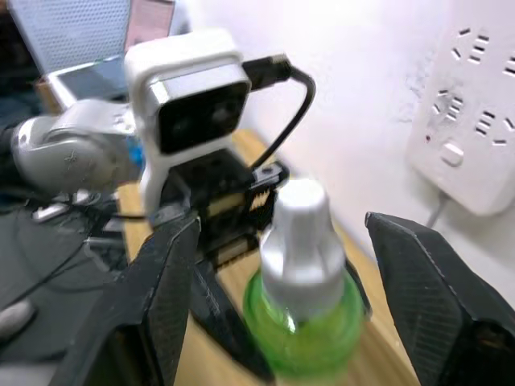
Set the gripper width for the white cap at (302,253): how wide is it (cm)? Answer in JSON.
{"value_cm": 2.4}
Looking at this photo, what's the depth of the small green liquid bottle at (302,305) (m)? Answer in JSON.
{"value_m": 0.096}
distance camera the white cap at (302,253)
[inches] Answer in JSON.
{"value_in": 3.4}
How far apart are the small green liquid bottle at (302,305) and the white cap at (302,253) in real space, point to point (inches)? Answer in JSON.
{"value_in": 0.8}
